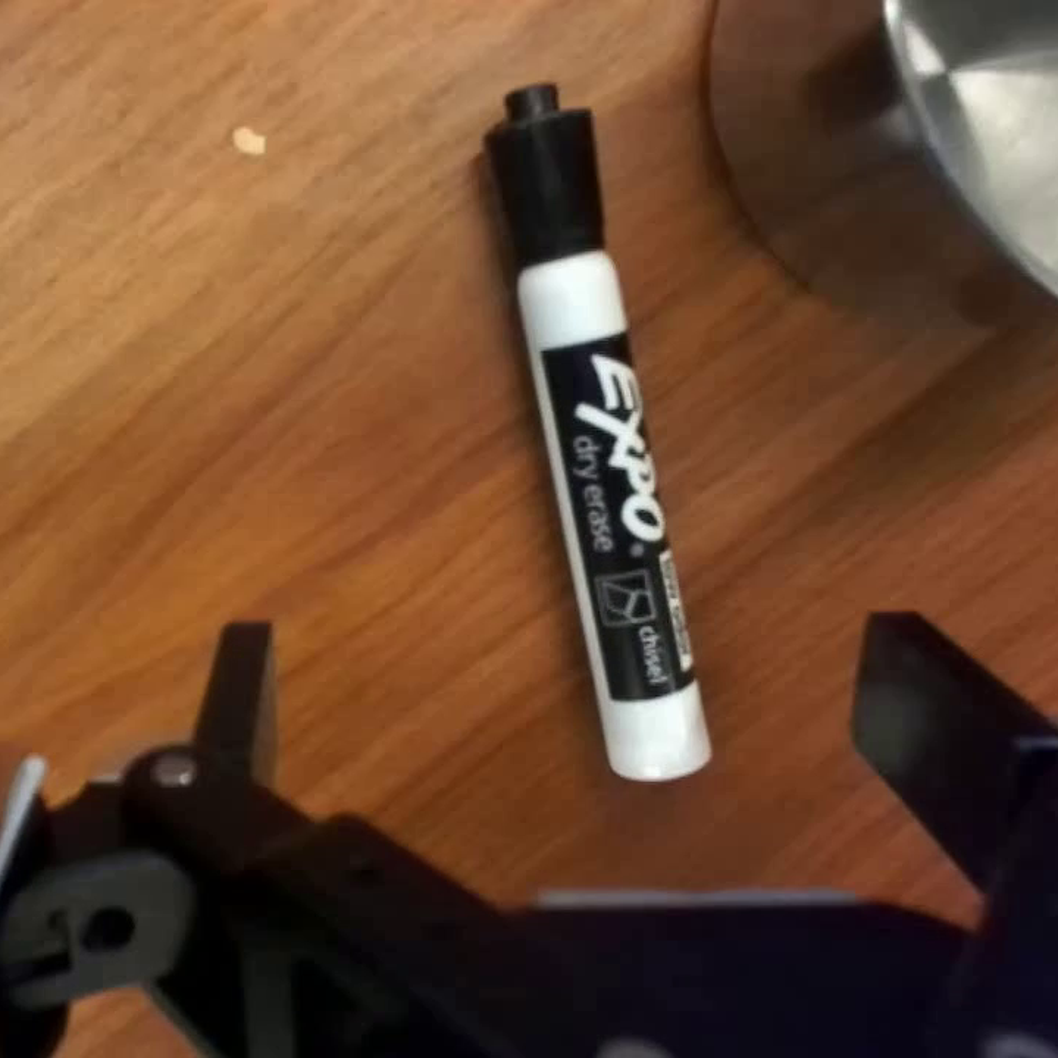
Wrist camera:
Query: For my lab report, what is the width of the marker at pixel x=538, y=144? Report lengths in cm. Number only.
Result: 1.7
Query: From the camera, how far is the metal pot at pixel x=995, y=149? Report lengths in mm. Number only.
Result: 186
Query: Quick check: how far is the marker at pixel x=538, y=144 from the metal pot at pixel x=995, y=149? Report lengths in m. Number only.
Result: 0.083
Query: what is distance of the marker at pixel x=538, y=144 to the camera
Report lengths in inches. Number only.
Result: 6.7
